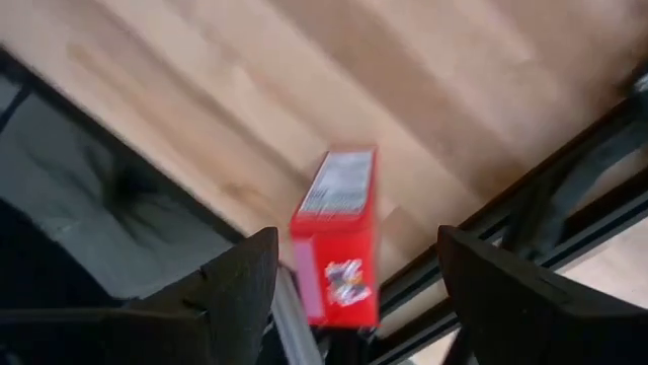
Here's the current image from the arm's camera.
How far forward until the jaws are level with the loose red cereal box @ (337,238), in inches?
Approximately 2.2 inches.
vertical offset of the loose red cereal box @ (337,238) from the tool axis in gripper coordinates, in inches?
Down by 1.3 inches.
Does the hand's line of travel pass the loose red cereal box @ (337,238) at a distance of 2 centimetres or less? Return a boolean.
False
